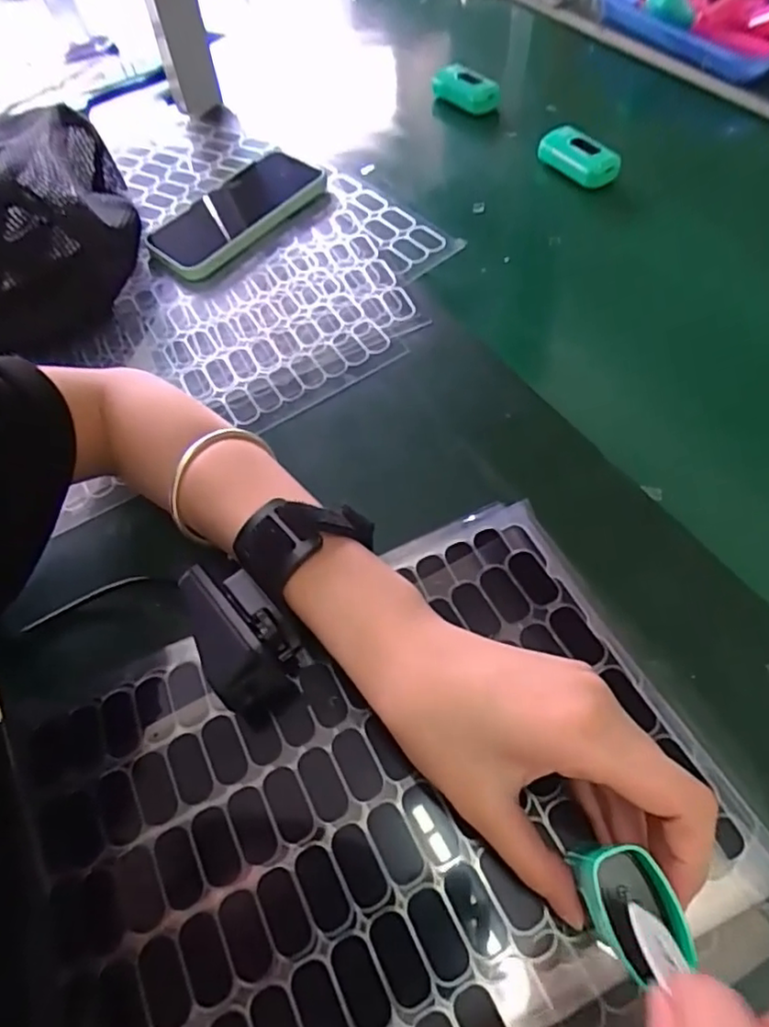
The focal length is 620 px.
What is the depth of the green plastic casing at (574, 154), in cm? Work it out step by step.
Opposite edges: (544, 136), (615, 180)
Actual size parallel to the image plane ≈ 7.1 cm
Size in the image = √((615 - 544)² + (180 - 136)²) = 84 px
Distance from the camera = focal length · actual size / size in the image = 620 · 7.1 / 84 = 52.4 cm
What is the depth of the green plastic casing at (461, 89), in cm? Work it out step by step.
Opposite edges: (433, 75), (499, 104)
Actual size parallel to the image plane ≈ 7.1 cm
Size in the image = √((499 - 433)² + (104 - 75)²) = 72 px
Distance from the camera = focal length · actual size / size in the image = 620 · 7.1 / 72 = 61.1 cm
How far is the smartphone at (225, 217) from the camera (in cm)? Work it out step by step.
Opposite edges: (165, 266), (309, 165)
Actual size parallel to the image plane ≈ 14.5 cm
Size in the image = √((309 - 165)² + (266 - 165)²) = 176 px
Distance from the camera = focal length · actual size / size in the image = 620 · 14.5 / 176 = 51.1 cm
